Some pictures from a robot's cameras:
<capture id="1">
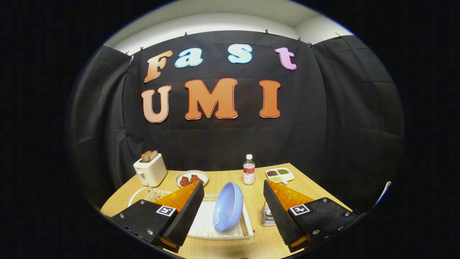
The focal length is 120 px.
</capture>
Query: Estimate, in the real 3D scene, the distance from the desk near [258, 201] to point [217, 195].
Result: 17.7 centimetres.
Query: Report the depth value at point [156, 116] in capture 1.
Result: 70.8 centimetres.
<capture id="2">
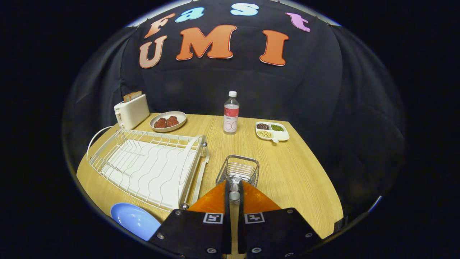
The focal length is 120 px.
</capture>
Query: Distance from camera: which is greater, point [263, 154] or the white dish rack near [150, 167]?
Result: Point [263, 154].
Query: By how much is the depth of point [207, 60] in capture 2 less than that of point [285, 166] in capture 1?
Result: 18.5 centimetres.
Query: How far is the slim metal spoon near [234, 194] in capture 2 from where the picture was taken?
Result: 11.3 centimetres.
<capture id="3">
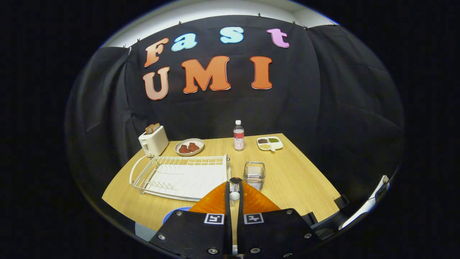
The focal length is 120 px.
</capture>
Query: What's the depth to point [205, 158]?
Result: 50.4 centimetres.
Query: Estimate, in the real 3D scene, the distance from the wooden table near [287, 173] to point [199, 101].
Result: 74.5 centimetres.
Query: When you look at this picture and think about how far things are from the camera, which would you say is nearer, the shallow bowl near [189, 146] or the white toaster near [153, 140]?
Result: The white toaster.
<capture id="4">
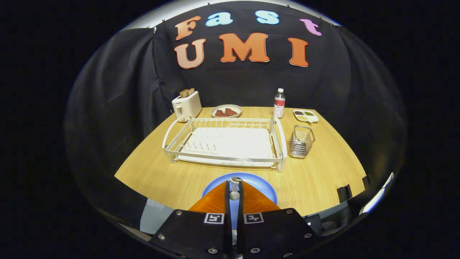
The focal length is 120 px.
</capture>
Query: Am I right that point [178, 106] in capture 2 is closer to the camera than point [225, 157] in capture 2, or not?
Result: No.
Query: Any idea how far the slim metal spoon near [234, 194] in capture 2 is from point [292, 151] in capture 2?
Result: 35.1 centimetres.
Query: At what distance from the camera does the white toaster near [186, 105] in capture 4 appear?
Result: 59.6 centimetres.
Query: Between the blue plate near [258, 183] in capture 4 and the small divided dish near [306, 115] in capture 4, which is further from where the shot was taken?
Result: The small divided dish.
